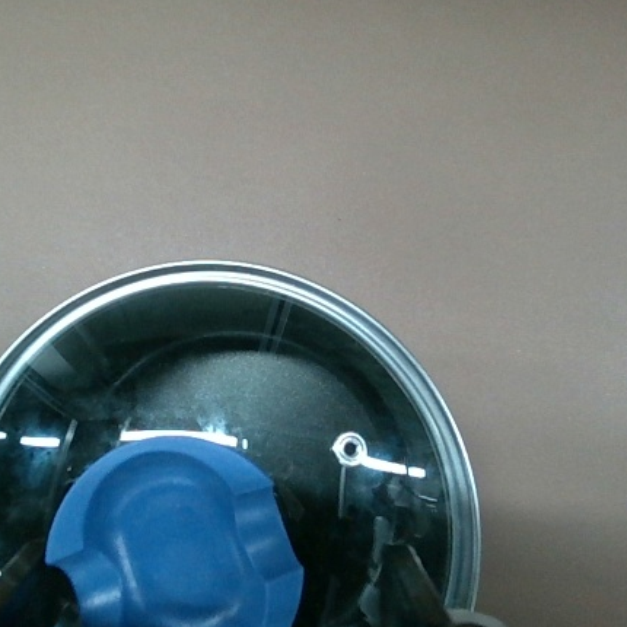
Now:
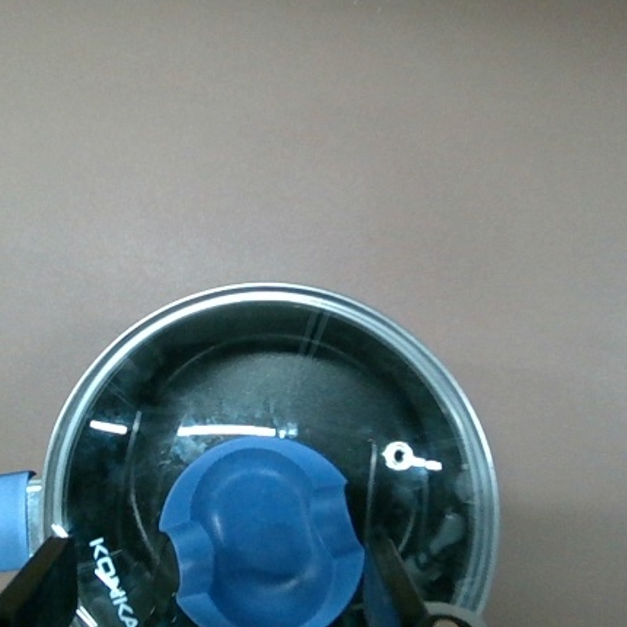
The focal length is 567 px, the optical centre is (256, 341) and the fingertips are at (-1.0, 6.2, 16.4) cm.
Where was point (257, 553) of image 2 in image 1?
[176, 582]
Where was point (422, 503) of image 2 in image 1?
[384, 504]
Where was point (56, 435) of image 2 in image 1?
out of view
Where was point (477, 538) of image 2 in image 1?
[456, 544]
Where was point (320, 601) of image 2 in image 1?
out of view
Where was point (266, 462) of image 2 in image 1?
[176, 468]
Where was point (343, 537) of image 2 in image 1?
[276, 554]
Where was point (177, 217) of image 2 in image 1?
[127, 206]
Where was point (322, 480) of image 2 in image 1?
[243, 484]
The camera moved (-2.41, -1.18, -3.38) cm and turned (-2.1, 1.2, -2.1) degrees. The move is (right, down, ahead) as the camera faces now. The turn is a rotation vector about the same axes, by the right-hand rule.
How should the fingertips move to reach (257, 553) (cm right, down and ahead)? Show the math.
In image 1: (176, 582)
Lens distortion: small
Without the rotation = (176, 582) rotated by (2.1, -1.2, 2.1) degrees = (157, 555)
Disparity in x = 157 - 257 = -100 px
Pixels from centre = 157 - 256 = -99 px
Depth = (focal length * move right - pixels from centre * move ahead) / disparity = (567 * (-2.41) - (-99) * (-3.38)) / (-100) = (-1366.47 - 334.62) / (-100) = -1701.09 / (-100) = 17.0 cm
Right of the camera = (x - centre x) * depth / focal length = (257 - 256) * 17.0 / 567 = 0.0 cm
Down from the camera = (y - centre y) * depth / focal length = (553 - 341) * 17.0 / 567 = 6.4 cm
From the fingertips = (right, down, depth) - fingertips = (0.0, 6.4, 17.0) - (-1.0, 6.2, 16.4) = (1.0, 0.2, 0.6) cm
Would closing now pinch that exact spot? maybe
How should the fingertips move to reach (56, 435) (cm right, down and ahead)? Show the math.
In image 1: out of view, so can't triangulate
Estimated depth ≈ 22.0 cm
Right of the camera = (x - centre x) * depth / focal length = (56 - 256) * 22.0 / 567 = -7.8 cm
Down from the camera = (y - centre y) * depth / focal length = (435 - 341) * 22.0 / 567 = 3.6 cm
From the fingertips = (right, down, depth) - fingertips = (-7.8, 3.6, 22.0) - (-1.0, 6.2, 16.4) = (-6.8, -2.6, 5.6) cm
Would closing now pinch that exact spot? no
